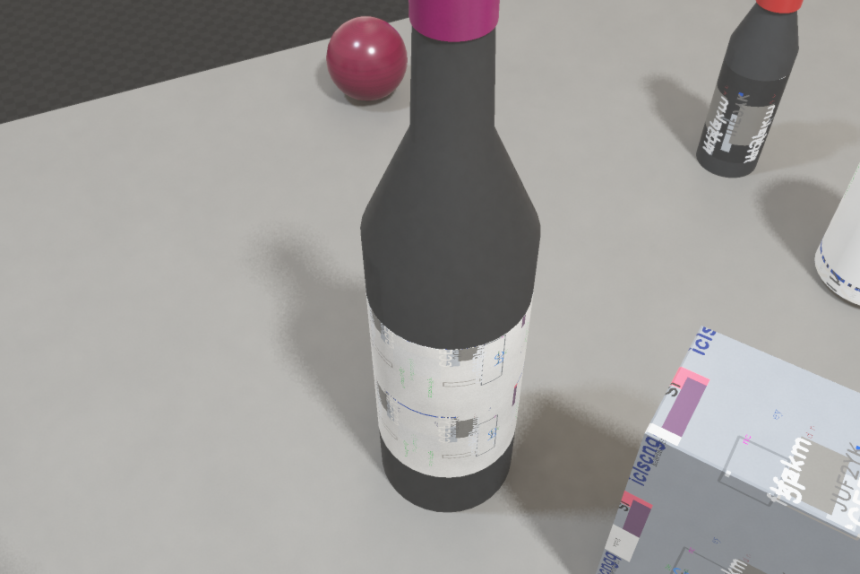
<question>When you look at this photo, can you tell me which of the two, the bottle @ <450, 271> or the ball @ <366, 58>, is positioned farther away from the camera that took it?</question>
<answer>the ball</answer>
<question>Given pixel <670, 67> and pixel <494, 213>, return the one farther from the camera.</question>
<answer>pixel <670, 67></answer>
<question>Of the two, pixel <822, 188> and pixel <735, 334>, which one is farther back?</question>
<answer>pixel <822, 188></answer>
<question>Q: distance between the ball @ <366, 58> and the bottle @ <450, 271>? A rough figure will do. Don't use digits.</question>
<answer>thirty-nine centimetres</answer>
